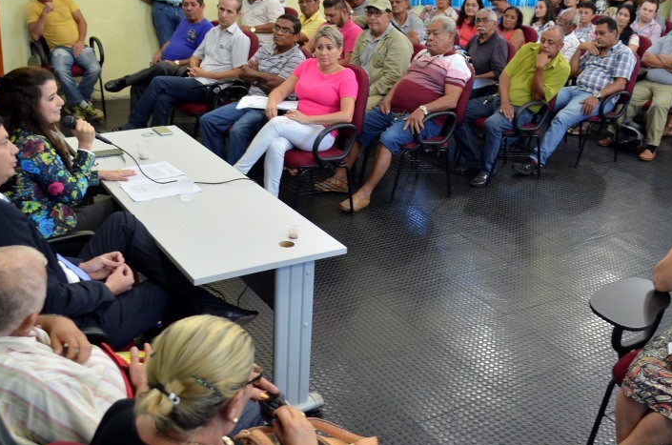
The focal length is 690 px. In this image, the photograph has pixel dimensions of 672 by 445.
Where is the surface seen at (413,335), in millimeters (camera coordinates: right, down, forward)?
(358, 522, 3193)

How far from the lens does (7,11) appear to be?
6412mm

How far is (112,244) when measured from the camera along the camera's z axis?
8.68ft

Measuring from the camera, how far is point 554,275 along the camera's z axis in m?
3.80

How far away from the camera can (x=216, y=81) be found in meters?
5.35

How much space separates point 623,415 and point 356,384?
1049 mm

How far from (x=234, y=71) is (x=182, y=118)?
134 centimetres

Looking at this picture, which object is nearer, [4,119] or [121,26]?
[4,119]

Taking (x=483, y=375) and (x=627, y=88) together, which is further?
(x=627, y=88)

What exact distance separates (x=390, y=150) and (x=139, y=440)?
11.4ft

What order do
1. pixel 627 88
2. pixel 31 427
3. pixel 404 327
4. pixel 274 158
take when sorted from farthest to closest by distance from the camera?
pixel 627 88 > pixel 274 158 > pixel 404 327 > pixel 31 427

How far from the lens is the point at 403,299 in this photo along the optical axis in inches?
138

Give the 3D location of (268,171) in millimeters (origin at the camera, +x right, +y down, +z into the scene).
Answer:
(-407, -307, 4228)

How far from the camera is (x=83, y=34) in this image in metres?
6.53

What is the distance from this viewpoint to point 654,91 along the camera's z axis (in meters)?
6.13

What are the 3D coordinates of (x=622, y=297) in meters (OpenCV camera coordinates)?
(1.01, 0.27, 2.38)

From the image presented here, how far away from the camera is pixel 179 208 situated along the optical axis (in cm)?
273

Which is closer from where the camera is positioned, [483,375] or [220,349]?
[220,349]

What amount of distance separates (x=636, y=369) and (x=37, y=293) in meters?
1.78

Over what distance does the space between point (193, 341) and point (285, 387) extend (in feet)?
4.34

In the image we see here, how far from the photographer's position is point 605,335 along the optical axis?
10.7 feet

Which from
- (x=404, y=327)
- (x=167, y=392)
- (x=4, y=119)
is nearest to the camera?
(x=167, y=392)

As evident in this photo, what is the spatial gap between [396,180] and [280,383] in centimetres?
237
